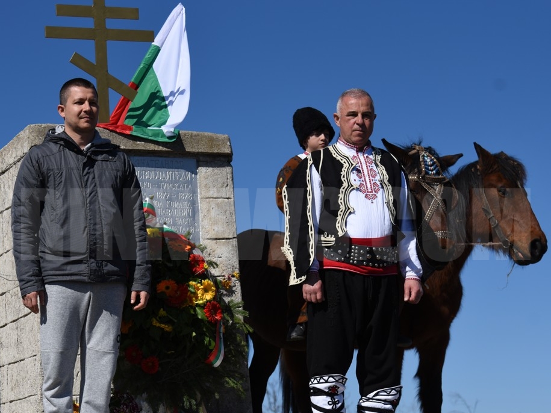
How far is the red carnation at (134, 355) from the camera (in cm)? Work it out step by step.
Opposite edges: (135, 344), (135, 364)
Real span ≈ 11.8 cm
Span in the image = 364 - 344 = 20 px
Focal length ≈ 930 px
Depth = focal length * real span / span in the image = 930 * 11.8 / 20 = 548.7 cm
